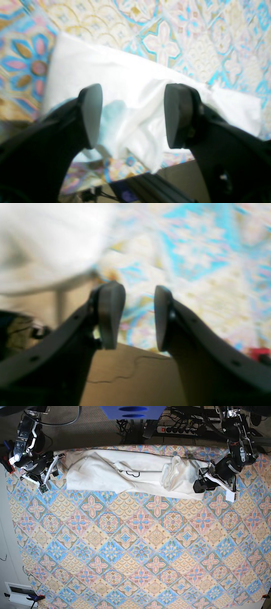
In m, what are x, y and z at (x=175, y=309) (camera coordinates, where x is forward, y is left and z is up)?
(0.089, -0.023, -0.003)

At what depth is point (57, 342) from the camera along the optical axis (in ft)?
0.215

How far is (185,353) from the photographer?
0.079m

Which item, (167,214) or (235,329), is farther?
(235,329)

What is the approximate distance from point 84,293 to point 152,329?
0.329ft

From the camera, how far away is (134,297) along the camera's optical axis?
7.71 inches

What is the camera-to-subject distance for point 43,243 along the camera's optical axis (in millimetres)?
166

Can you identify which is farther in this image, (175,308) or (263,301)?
(263,301)

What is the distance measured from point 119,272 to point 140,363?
13.6cm

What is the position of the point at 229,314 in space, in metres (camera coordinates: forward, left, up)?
(0.219, -0.133, -0.014)

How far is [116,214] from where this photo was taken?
168 mm

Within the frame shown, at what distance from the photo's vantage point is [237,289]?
0.210m

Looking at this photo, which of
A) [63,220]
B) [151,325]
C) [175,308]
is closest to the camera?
[175,308]

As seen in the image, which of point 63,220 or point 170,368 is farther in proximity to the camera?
point 170,368

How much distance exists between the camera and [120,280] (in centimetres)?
18.8

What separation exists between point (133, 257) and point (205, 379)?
151mm

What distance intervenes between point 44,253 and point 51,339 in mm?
138

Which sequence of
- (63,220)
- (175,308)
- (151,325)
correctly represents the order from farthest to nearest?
(151,325) → (63,220) → (175,308)

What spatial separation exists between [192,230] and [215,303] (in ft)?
0.327

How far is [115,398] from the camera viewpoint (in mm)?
244

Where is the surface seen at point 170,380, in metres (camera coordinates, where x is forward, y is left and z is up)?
(0.249, -0.056, -0.123)

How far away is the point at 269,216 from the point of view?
0.622 ft

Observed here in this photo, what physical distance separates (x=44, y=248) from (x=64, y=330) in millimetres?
135
